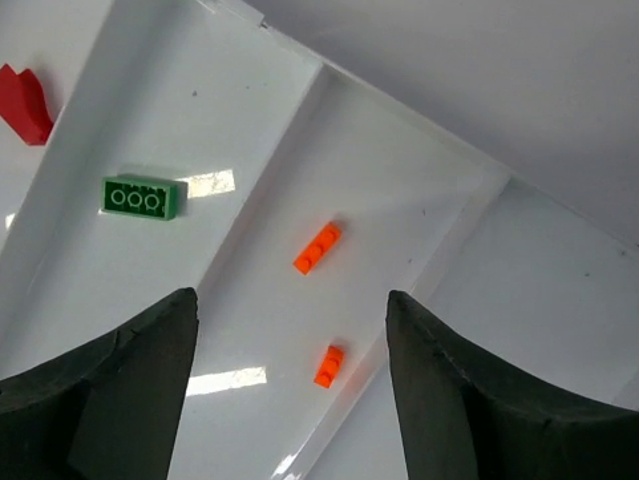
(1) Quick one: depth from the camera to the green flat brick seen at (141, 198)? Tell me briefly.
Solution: 23.0 centimeters from the camera.
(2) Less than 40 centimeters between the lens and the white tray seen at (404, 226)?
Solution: Yes.
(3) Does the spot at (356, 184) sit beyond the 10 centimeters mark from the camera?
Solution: Yes.
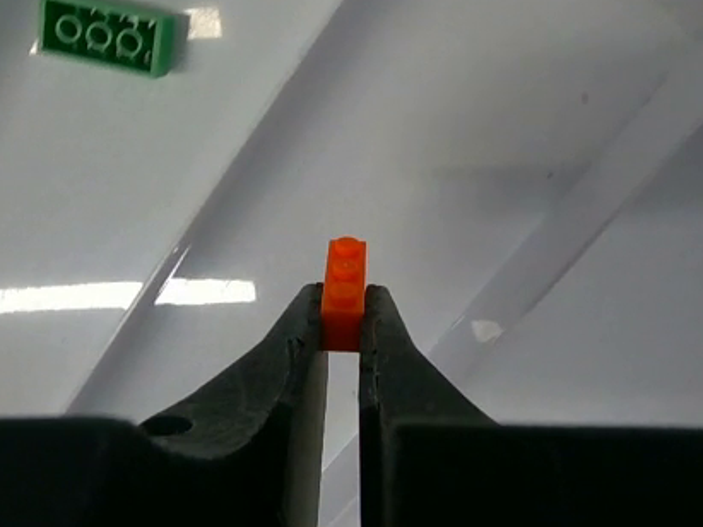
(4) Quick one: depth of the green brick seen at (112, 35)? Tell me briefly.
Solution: 16.9 centimeters from the camera.
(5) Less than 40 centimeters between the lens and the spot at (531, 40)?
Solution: Yes.
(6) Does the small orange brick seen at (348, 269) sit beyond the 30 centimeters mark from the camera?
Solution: No.
